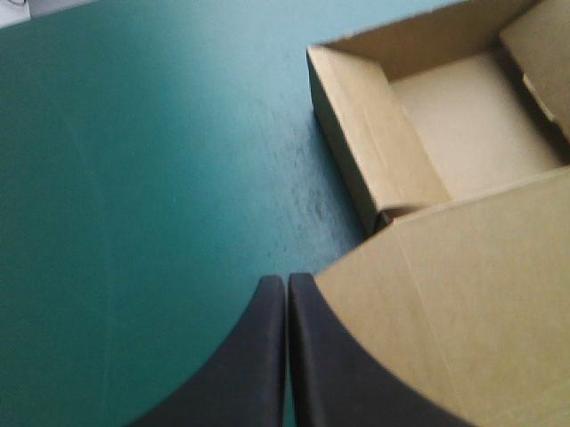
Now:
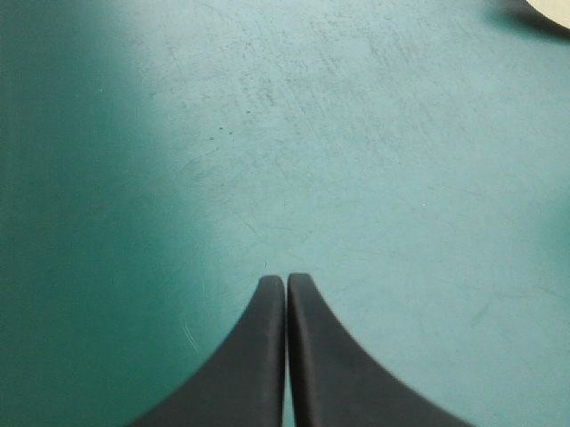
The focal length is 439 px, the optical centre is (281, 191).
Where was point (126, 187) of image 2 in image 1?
[199, 315]
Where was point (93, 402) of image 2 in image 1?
out of view
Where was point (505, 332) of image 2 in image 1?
out of view
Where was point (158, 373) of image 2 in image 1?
out of view
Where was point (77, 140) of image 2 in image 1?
[156, 265]
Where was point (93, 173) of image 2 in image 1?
[172, 299]
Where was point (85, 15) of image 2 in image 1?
[151, 125]
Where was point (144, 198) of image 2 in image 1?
[213, 327]
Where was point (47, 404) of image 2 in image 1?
out of view
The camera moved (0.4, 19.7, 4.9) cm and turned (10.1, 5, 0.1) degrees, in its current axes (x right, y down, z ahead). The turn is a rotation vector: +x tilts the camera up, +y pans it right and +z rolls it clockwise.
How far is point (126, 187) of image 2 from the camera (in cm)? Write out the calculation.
Match in image 1: (199, 315)
Lens distortion: small
Without the rotation = (199, 315) rotated by (-10.1, -5, -0.1) degrees = (151, 408)
Shift in y = 408 - 187 = 221 px
Pixels from centre = 408 - 191 = 217 px
Depth = (focal length · move down - pixels from centre · move ahead) / shift = (439 · 19.7 - 217 · 4.9) / 221 = (8648.3 - 1063.3) / 221 = 7585 / 221 = 34.3 cm
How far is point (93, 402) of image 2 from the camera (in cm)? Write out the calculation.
Match in image 1: out of view, so can't triangulate
Depth by eye ≈ 26.0 cm
